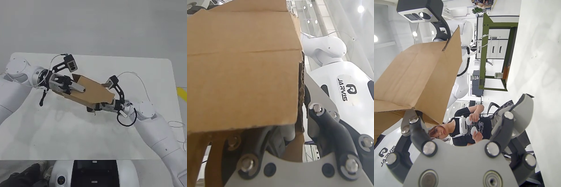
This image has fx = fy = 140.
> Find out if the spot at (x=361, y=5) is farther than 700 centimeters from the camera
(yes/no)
No
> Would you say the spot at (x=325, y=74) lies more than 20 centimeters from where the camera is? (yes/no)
Yes
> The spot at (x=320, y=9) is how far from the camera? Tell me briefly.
534.9 centimeters or so.
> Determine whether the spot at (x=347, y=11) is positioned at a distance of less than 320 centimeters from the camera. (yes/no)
No
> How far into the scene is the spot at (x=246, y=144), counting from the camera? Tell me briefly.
Maybe 7.5 centimeters.
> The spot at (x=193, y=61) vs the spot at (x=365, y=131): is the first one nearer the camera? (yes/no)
Yes
